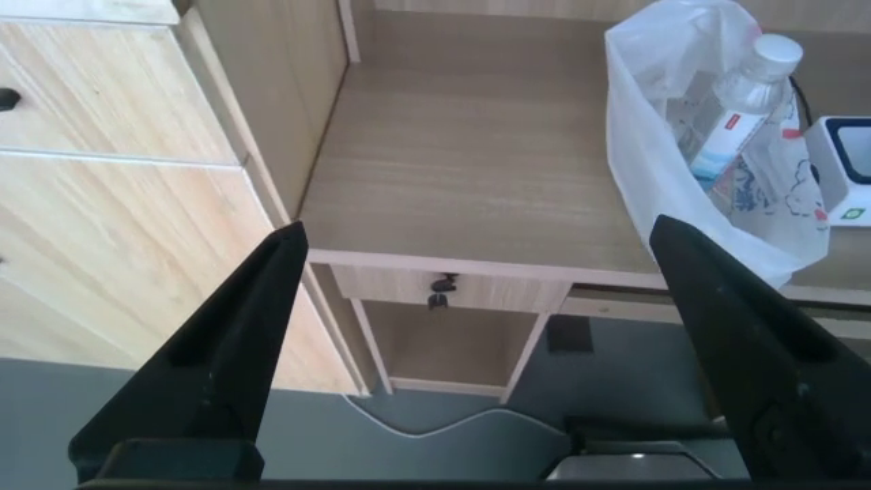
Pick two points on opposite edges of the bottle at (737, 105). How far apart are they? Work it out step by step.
Actual size ≈ 5.2 cm
Edge pixels: (713, 86), (761, 125)
Apparent size = sqrt((761 - 713)^2 + (125 - 86)^2) = 62 px
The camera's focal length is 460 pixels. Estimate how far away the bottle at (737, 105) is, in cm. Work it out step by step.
Depth = focal length * actual size / apparent size = 460 * 5.2 / 62 = 38.6 cm
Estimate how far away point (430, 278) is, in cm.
51.5
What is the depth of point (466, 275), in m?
0.516
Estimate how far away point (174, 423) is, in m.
0.071
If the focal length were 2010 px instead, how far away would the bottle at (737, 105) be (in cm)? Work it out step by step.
Depth = focal length * actual size / apparent size = 2010 * 5.2 / 62 = 168.6 cm
